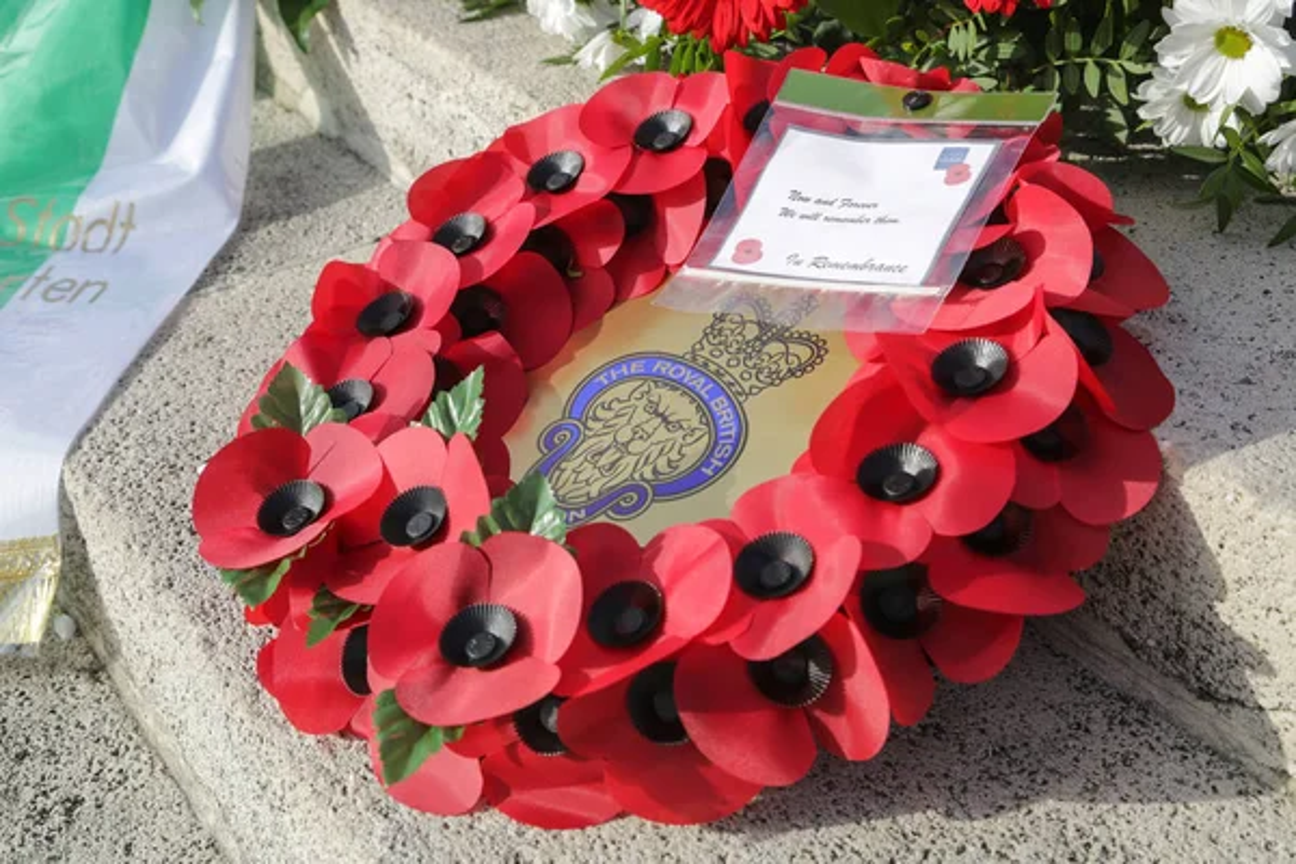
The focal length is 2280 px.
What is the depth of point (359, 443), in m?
0.982
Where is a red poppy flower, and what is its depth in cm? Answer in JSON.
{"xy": [785, 705], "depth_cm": 90.9}
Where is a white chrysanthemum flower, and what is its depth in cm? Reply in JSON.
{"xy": [1180, 113], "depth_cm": 116.3}
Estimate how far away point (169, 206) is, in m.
1.515
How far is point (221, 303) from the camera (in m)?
1.413
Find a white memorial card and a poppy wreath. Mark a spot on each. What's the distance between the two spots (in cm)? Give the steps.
White memorial card: at (854, 210), depth ≈ 107.6 cm
Poppy wreath: at (685, 608), depth ≈ 89.6 cm
Difference in the image plane ≈ 19.3 cm
Depth difference = 107.6 - 89.6 = 18.0 cm
Distance = √(difference in the image plane² + depth difference²) = √(19.3² + 18.0²) = 26.4 cm
